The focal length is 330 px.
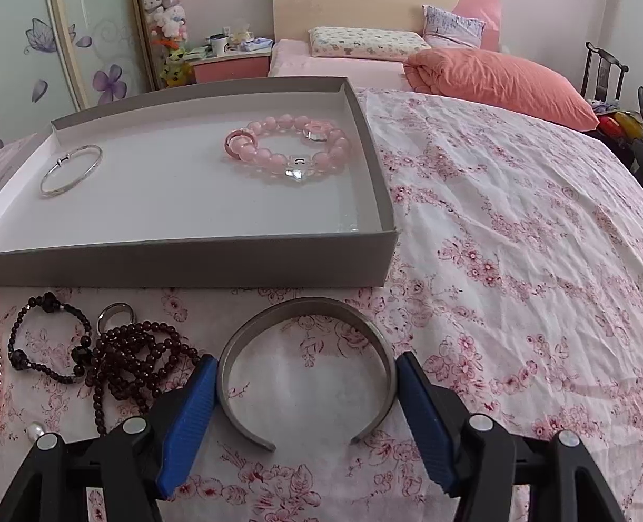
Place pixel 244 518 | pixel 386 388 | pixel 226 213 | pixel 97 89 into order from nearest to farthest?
pixel 244 518
pixel 386 388
pixel 226 213
pixel 97 89

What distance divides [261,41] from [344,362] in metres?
2.051

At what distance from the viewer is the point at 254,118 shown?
26.2 cm

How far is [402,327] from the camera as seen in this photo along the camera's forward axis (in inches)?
5.36

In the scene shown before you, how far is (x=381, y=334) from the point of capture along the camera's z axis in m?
0.128

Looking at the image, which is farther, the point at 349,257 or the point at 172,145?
the point at 172,145

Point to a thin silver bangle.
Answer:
[72,177]

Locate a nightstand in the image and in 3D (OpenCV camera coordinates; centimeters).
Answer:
(230,65), at (-50.2, -112.6, 156.5)

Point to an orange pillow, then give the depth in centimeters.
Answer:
(494,81), 84.3 centimeters

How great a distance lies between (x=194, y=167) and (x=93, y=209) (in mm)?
80

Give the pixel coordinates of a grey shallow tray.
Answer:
[172,262]

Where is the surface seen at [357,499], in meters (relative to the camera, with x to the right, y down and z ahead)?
(0.013, 0.081, 0.089)

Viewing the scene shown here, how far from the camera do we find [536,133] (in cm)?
30.3

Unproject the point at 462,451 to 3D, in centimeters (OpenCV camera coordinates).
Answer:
(3.6, 4.7, 6.5)

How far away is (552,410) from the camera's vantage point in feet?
0.349

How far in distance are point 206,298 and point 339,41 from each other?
1.724 metres

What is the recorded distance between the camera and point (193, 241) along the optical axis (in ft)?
0.389

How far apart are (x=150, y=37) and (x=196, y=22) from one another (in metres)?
0.313

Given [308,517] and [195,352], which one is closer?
[308,517]

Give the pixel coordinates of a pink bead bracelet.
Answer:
(291,154)

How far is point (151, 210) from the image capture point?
0.184m

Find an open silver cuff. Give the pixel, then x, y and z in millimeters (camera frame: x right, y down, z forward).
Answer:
[307, 357], at (-6, 39, 126)

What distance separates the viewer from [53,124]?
248 mm
